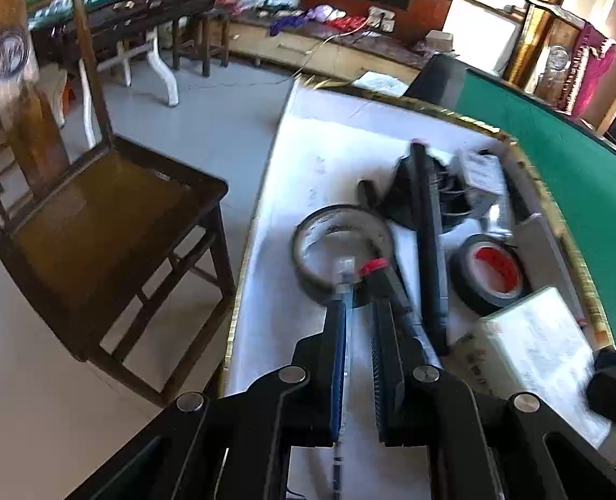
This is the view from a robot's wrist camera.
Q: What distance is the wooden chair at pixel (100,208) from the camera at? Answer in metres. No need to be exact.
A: 0.56 metres
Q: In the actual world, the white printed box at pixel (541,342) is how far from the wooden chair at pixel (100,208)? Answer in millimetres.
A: 690 millimetres
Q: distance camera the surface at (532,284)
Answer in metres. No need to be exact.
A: 0.19 metres
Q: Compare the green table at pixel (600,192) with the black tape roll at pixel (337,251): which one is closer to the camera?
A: The black tape roll
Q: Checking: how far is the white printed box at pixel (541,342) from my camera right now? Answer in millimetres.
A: 135 millimetres
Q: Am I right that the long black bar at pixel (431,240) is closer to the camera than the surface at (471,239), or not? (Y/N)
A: Y
